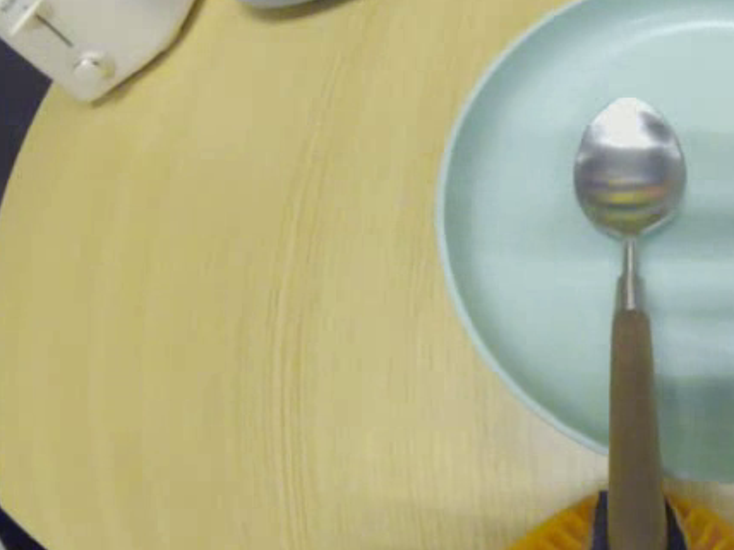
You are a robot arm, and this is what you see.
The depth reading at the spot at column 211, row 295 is 27.4cm.
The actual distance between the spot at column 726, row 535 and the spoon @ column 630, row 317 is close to 7.4cm.
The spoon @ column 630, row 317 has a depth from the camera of 14.0cm.
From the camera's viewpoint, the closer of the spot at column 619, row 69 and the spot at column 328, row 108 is the spot at column 619, row 69.
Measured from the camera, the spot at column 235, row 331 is 25.7cm away.
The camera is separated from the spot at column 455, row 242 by 18.3cm.
